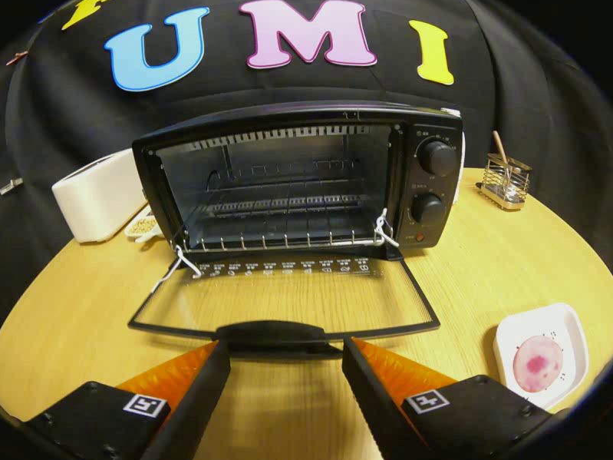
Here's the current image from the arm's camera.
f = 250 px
> For this image, determine the depth of the white appliance located at (97, 196).
Options: 66.3 centimeters | 34.5 centimeters | 17.9 centimeters | 127.7 centimeters
34.5 centimeters
> How far off is the round wooden table located at (82, 316) from whoever took this picture?
Options: 11.0 centimeters | 49.0 centimeters | 23.2 centimeters
23.2 centimeters
> Say the depth of pixel (464, 210).
Options: 40.0 centimeters | 24.4 centimeters
40.0 centimeters
> distance camera pixel (105, 174)
Options: 35.9 centimeters | 20.8 centimeters | 12.1 centimeters | 7.0 centimeters
35.9 centimeters
> Which object lies further away from the lens, pixel (477, 124) or pixel (416, 385)?
Options: pixel (416, 385) | pixel (477, 124)
pixel (477, 124)
> How far are the round wooden table located at (82, 316) and the white appliance located at (97, 196) from each other?
Options: 25.2 centimeters | 45.2 centimeters
25.2 centimeters
> Is pixel (79, 215) more distant from the camera than 20 centimeters?
Options: No | Yes
Yes
> I need to know: is pixel (334, 274) over 60 centimeters from the camera?
Options: No | Yes
No
